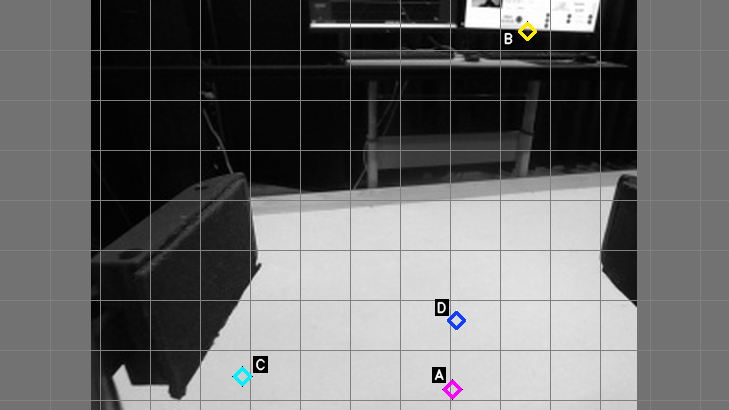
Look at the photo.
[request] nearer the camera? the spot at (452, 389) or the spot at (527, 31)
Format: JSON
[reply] {"result": "spot at (452, 389)"}
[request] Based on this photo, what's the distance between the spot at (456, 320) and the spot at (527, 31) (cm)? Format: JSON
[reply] {"result_cm": 179.3}
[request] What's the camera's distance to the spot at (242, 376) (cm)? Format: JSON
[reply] {"result_cm": 23.1}
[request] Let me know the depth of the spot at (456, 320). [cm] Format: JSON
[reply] {"result_cm": 26.7}
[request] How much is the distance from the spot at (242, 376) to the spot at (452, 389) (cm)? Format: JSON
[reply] {"result_cm": 12.0}
